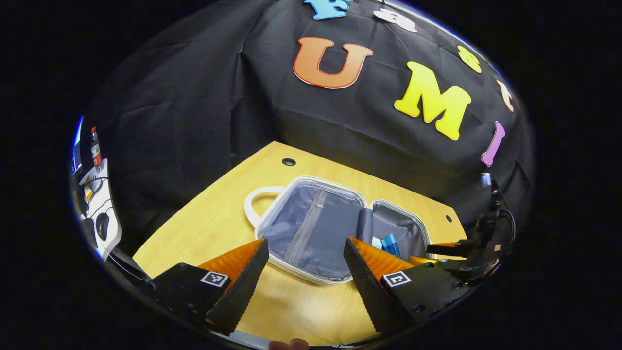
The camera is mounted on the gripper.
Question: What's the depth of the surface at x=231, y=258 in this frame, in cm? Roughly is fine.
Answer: 9

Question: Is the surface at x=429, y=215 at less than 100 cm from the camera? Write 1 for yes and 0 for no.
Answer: 1

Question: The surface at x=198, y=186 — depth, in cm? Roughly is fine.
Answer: 64

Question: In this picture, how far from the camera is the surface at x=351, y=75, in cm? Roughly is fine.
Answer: 45

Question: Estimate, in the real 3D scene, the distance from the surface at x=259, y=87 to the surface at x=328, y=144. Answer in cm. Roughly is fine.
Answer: 42

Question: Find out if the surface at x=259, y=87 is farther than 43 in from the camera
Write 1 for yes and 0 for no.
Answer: 0

